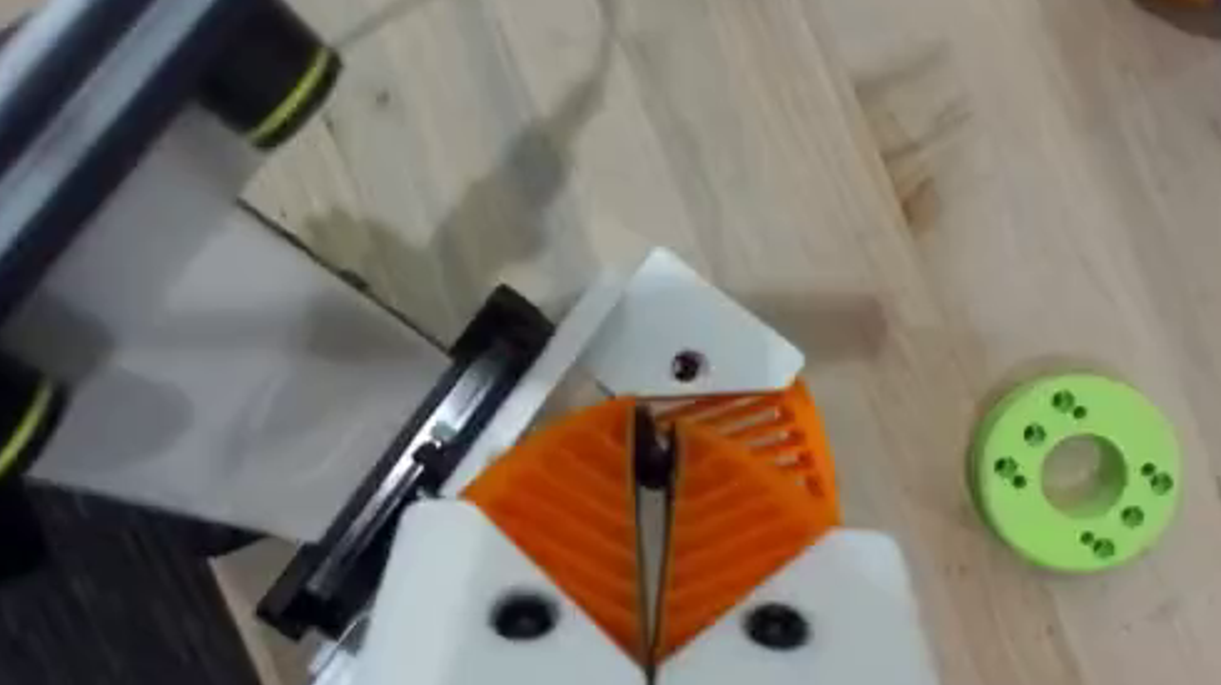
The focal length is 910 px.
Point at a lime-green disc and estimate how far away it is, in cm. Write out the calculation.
Pixel: (1090, 524)
Opposite edges: (970, 473), (1179, 473)
Apparent size = 1179 − 970 = 209 px
Physical size ≈ 9.2 cm
Distance = focal length × physical size / apparent size = 910 × 9.2 / 209 = 40.1 cm
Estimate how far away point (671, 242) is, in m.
0.419
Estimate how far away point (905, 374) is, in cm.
42.2
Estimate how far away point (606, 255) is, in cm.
41.9
